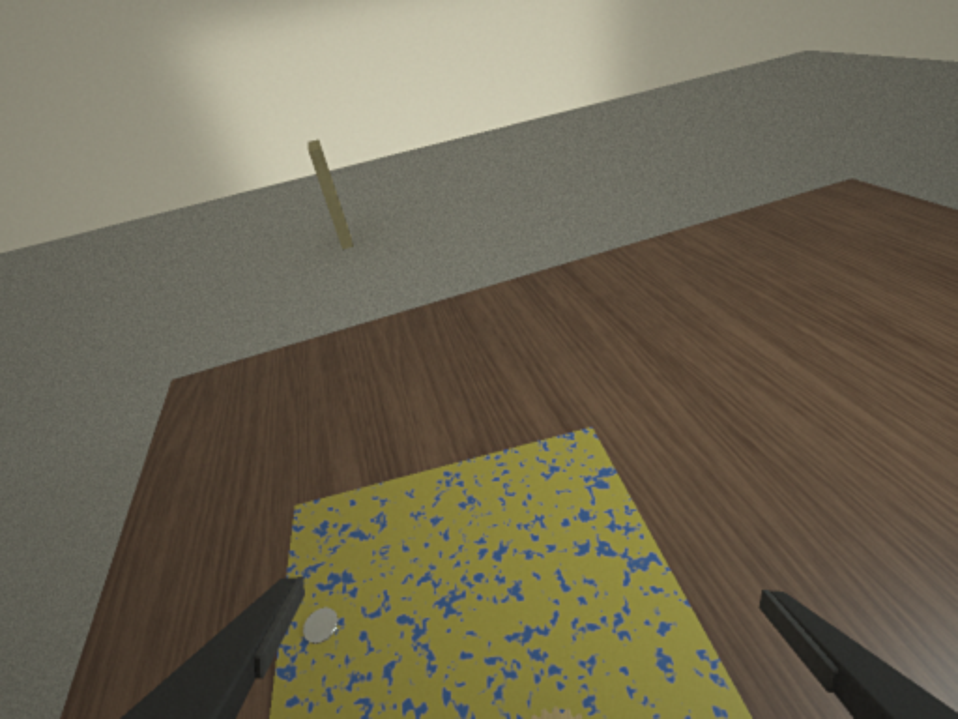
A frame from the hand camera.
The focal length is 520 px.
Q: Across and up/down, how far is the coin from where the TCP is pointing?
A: 11.4 cm left; 17.1 cm down
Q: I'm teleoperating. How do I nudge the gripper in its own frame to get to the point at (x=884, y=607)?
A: 22.6 cm right; 13.1 cm down; 16.8 cm forward
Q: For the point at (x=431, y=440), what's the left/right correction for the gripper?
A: 5.2 cm left
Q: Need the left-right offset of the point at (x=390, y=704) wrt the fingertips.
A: 6.2 cm left
